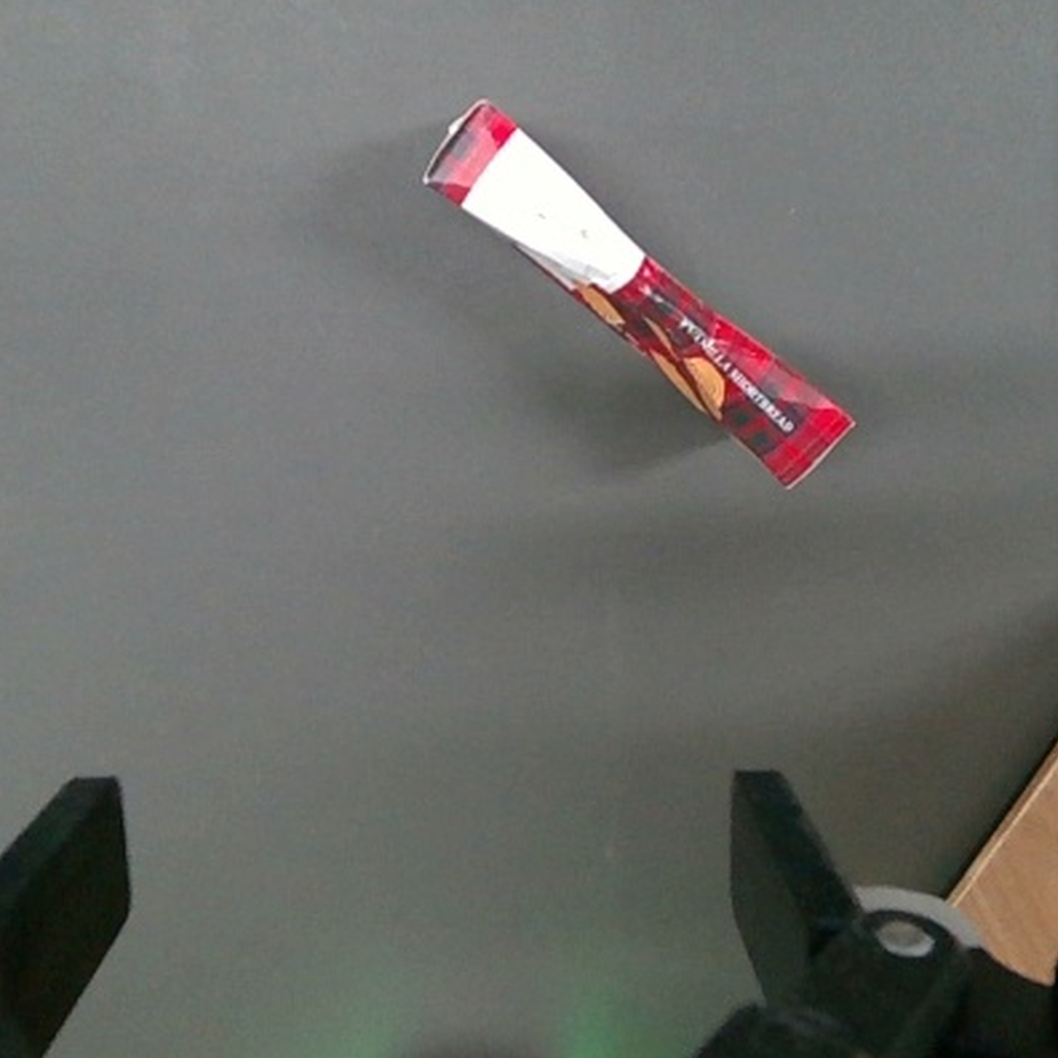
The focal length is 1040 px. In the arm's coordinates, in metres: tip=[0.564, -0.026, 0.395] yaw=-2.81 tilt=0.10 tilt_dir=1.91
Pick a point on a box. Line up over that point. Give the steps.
Box: at (639, 295)
Going straight down, the gripper lands at: (468, 352)
Offset right in the image: about 0.073 m
Offset up in the image: about 0.043 m
Image right, in the arm's axes = (cos(yaw), sin(yaw)) = (cos(-2.81), sin(-2.81)) = (-0.946, -0.326)
Image up, in the arm's axes = (-sin(yaw), cos(yaw)) = (0.326, -0.946)
Move = offset right * image right + offset up * image up = 0.073 * (-0.946, -0.326) + 0.043 * (0.326, -0.946) = (-0.055, -0.064) m
New position = tip + move = (0.564, -0.026) + (-0.055, -0.064) = (0.509, -0.090) m
Length of the move = sqrt((-0.055)^2 + (-0.064)^2) = 0.084 m
Already lined up (within 0.02 m)? 0.084 >= 0.02, so no
